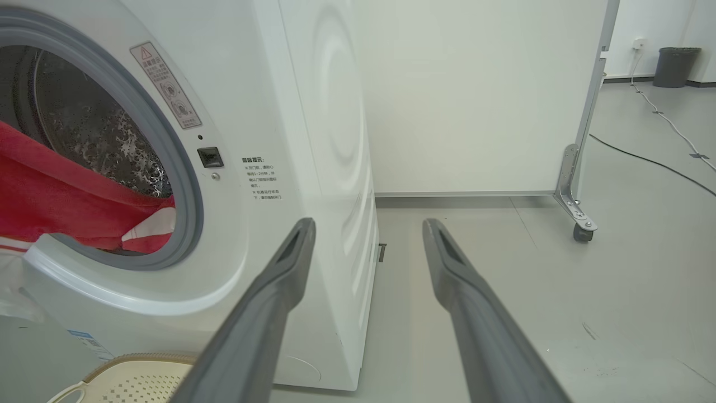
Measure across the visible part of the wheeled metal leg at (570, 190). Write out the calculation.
True size ~ 25.5 cm
Edges: (563, 157), (582, 241)
Size in pixels = sqrt((582 - 563)**2 + (241 - 157)**2) = 86 px
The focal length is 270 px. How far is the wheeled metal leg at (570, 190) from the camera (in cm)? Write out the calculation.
Distance = focal length * true size / size in pixels = 270 * 25.5 / 86 = 80.1 cm
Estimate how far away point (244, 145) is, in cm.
25.3
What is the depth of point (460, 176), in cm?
89.0
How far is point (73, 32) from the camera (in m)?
0.24
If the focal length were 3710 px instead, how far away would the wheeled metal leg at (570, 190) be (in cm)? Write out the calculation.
Distance = focal length * true size / size in pixels = 3710 * 25.5 / 86 = 1100.1 cm
